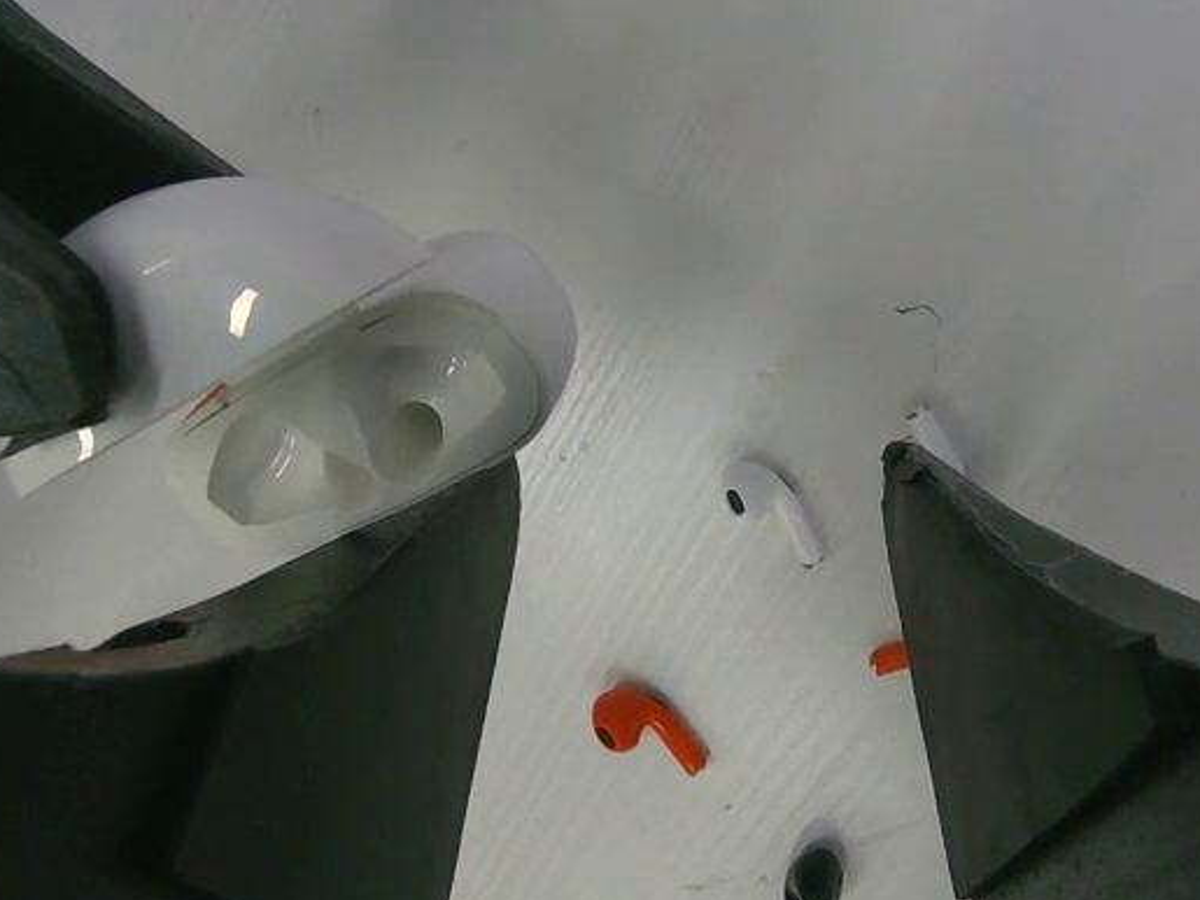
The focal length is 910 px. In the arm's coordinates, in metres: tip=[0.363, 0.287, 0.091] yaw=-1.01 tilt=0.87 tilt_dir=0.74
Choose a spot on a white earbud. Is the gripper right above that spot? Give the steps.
White earbud: at (760, 493)
Spot straight below the gripper: (765, 414)
Error right in the picture ≈ -0.001 m
Error up in the picture ≈ -0.020 m
Picture right, in the arm's axes = (cos(yaw), sin(yaw)) = (cos(-1.01), sin(-1.01)) = (0.532, -0.847)
Picture up, in the arm's axes = (-sin(yaw), cos(yaw)) = (0.847, 0.532)
Move = error right × picture right + error up × picture up = -0.001 × (0.532, -0.847) + (-0.020) × (0.847, 0.532) = (-0.017, -0.010) m
New position = tip + move = (0.363, 0.287) + (-0.017, -0.010) = (0.346, 0.277) m
Distance to move = √((-0.017)² + (-0.010)²) = 0.01972 m
Lined up (within 0.02 m)? 0.01972 < 0.02, so yes
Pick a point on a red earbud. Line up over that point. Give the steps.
Red earbud: at (625, 709)
Spot straight below the gripper: (765, 414)
Error right in the picture ≈ -0.035 m
Error up in the picture ≈ -0.076 m
Picture right, in the arm's axes = (cos(yaw), sin(yaw)) = (cos(-1.01), sin(-1.01)) = (0.532, -0.847)
Picture up, in the arm's axes = (-sin(yaw), cos(yaw)) = (0.847, 0.532)
Move = error right × picture right + error up × picture up = -0.035 × (0.532, -0.847) + (-0.076) × (0.847, 0.532) = (-0.083, -0.011) m
New position = tip + move = (0.363, 0.287) + (-0.083, -0.011) = (0.280, 0.276) m
Distance to move = √((-0.083)² + (-0.011)²) = 0.084 m
Lined up before moving (within 0.02 m)? 0.084 ≥ 0.02, so no
